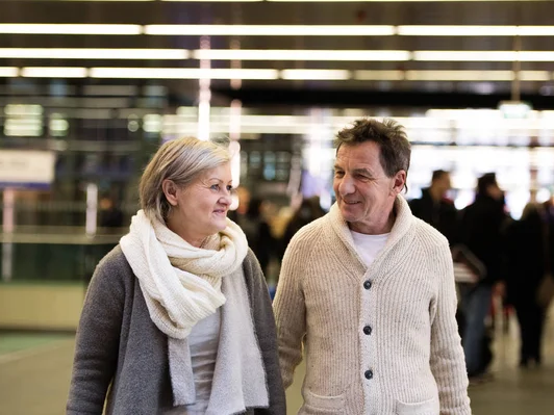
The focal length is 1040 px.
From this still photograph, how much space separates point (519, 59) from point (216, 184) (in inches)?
418

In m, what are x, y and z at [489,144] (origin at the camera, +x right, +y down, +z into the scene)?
(5.73, -1.71, 27.83)

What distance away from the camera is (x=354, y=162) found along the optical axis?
289 cm

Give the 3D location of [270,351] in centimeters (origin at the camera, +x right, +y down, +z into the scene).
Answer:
(-2, 40, 285)

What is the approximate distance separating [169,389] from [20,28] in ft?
29.9

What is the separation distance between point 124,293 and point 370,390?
0.72 metres

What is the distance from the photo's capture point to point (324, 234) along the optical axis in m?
3.03

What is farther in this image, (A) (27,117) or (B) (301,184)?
(B) (301,184)

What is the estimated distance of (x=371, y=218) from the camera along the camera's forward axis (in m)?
2.96

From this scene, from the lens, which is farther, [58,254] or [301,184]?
[301,184]

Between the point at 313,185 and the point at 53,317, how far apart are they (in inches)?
443

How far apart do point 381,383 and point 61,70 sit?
11.7 m

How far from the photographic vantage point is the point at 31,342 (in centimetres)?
1140

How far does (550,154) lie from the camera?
98.6ft

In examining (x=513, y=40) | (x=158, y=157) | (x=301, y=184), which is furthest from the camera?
(x=301, y=184)

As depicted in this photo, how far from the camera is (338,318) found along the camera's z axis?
9.48 feet

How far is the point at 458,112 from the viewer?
62.4 ft

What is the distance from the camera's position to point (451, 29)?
10561 mm

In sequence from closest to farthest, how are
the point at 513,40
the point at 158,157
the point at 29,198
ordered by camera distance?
the point at 158,157, the point at 513,40, the point at 29,198

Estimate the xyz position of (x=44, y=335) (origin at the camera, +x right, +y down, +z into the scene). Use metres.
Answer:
(-2.69, 1.48, 12.02)

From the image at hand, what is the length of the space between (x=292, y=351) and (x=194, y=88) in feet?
43.4

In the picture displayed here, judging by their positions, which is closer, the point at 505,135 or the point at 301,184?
the point at 301,184

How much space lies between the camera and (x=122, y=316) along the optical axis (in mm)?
2643
